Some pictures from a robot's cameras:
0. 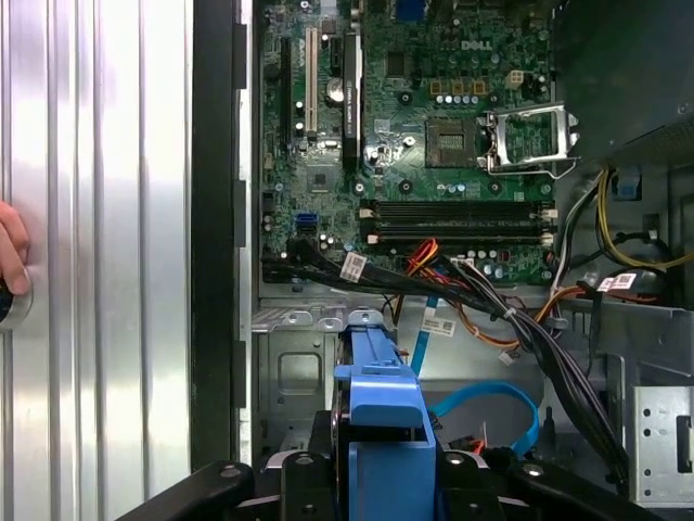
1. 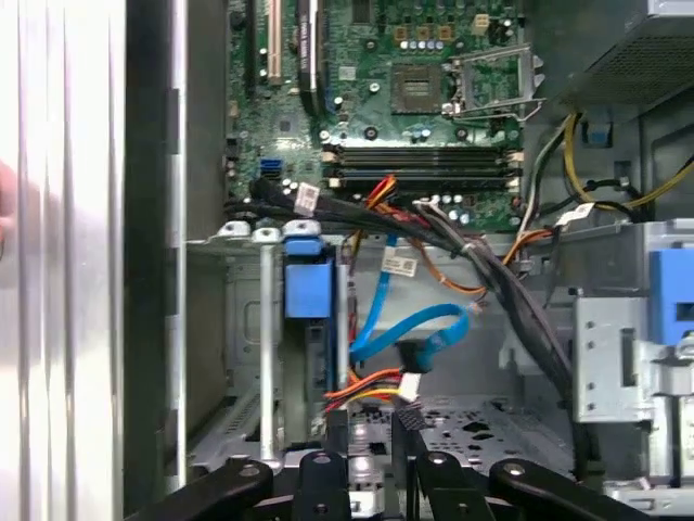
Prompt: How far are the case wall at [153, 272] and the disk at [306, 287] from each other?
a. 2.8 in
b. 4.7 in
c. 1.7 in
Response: a

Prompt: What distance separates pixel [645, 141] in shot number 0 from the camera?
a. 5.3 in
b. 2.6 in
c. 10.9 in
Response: c

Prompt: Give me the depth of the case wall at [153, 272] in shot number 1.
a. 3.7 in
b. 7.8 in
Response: b

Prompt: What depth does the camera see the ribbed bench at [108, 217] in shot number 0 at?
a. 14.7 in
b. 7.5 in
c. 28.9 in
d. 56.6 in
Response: a

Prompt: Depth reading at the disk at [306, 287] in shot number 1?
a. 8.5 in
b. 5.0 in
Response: a

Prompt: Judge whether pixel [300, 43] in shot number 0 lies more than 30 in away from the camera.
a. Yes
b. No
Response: b

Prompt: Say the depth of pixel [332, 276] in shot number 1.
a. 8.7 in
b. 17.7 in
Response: a

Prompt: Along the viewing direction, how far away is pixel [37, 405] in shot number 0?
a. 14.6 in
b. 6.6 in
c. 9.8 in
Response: a

